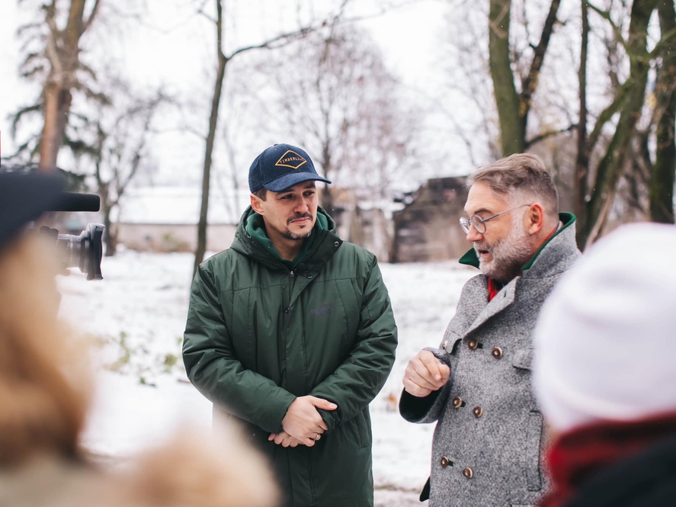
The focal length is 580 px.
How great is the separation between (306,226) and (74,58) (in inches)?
190

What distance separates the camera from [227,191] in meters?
11.5

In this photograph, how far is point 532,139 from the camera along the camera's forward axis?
619 cm

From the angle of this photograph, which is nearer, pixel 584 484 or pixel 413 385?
pixel 584 484

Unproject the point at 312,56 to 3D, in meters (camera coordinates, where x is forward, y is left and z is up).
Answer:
(6.87, 0.31, 2.33)

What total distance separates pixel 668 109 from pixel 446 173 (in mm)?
4985

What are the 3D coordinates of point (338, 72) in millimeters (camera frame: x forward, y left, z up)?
(7434, -11, 2327)

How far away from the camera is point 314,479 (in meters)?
2.08

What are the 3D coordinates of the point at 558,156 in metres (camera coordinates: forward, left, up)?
(7.78, -2.97, 1.31)

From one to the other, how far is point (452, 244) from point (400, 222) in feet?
3.51

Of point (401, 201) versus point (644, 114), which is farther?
point (401, 201)

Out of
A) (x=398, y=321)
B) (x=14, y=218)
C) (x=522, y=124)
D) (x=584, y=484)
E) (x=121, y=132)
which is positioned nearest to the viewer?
(x=584, y=484)

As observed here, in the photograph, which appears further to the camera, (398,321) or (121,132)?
(121,132)

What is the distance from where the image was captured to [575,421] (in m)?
0.67

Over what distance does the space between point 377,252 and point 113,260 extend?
5796 millimetres

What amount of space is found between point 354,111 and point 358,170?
137cm

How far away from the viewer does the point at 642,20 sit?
4807 millimetres

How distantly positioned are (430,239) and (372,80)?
12.2ft

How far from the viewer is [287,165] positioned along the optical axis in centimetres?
223

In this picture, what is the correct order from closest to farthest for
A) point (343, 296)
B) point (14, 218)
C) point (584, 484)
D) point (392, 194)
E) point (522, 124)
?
point (584, 484) < point (14, 218) < point (343, 296) < point (522, 124) < point (392, 194)

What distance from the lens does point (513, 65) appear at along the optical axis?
19.3 feet

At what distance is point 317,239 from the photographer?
219 cm

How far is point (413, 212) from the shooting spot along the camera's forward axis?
1031 cm
